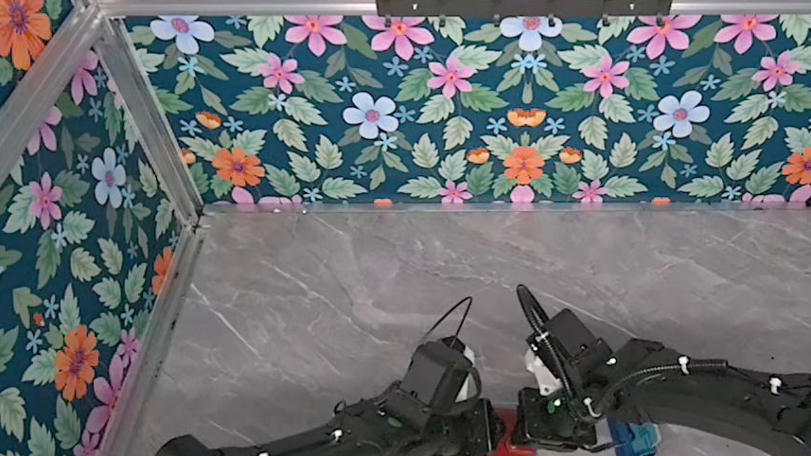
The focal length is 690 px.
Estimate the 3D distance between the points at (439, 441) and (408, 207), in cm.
58.9
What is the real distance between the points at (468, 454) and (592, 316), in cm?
35.9
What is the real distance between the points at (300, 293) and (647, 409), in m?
0.653
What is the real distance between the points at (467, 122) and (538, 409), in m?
0.515
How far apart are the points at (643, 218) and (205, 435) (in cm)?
78.5
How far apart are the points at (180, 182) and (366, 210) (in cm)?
32.1
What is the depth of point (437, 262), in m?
1.161
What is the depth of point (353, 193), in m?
1.250
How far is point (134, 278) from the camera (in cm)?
111.6
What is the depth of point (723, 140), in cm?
116.0
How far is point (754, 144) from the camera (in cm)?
116.8
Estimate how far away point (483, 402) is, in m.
0.819
